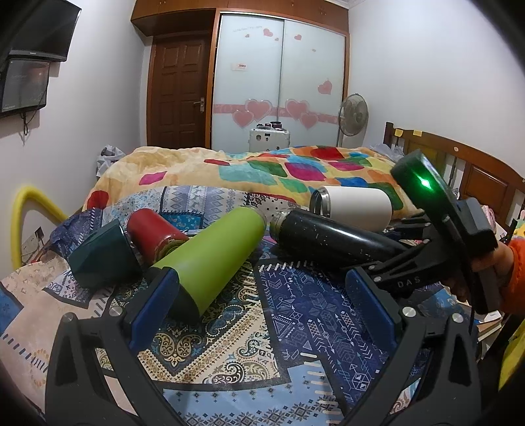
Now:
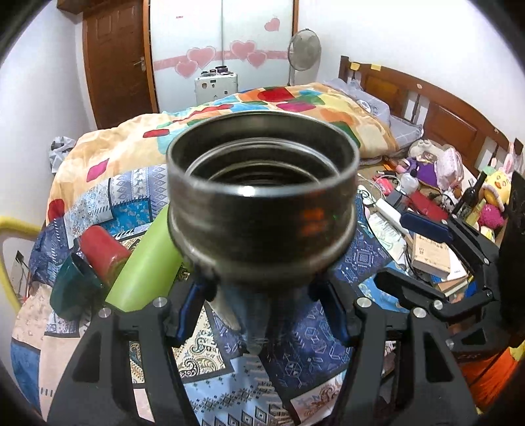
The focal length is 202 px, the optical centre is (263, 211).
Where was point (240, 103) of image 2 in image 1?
[295, 155]
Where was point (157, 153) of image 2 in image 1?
[218, 177]
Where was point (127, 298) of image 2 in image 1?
[180, 271]
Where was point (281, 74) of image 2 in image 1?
[330, 137]
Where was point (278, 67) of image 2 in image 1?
[328, 130]
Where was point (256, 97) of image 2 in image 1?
[309, 153]
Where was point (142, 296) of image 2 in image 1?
[201, 272]
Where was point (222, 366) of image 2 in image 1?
[276, 375]
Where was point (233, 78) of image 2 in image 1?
[286, 135]
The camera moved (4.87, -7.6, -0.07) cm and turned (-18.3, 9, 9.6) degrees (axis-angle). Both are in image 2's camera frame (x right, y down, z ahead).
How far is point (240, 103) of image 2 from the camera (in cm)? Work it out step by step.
Match in image 1: (295, 155)
Lens distortion: too large to triangulate
Depth by eye: about 84.5 cm
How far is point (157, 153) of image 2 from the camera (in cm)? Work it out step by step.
Match in image 1: (218, 177)
Lens distortion: too large to triangulate
Depth by eye: about 48.5 cm
